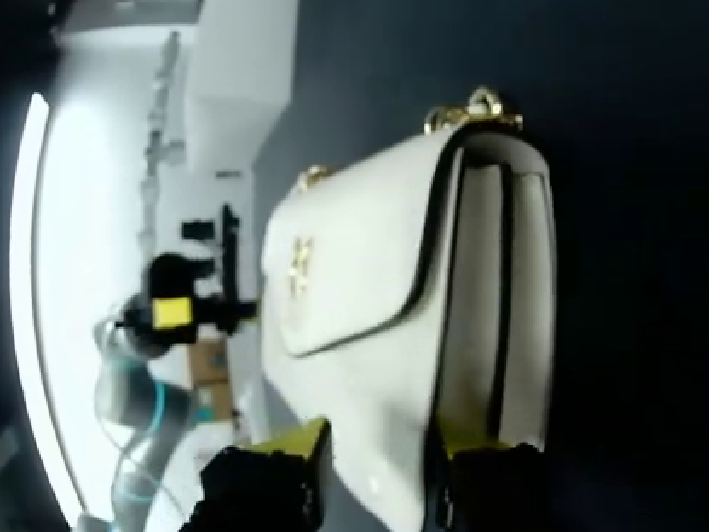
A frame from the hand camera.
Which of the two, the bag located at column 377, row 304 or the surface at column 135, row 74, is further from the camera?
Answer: the surface at column 135, row 74
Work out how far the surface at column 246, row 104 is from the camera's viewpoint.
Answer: 44.5 centimetres
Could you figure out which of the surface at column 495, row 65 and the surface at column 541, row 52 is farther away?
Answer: the surface at column 495, row 65
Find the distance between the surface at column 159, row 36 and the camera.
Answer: 248.4 centimetres
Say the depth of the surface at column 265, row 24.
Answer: 42.9 centimetres
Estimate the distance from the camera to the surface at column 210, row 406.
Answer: 236.6 centimetres
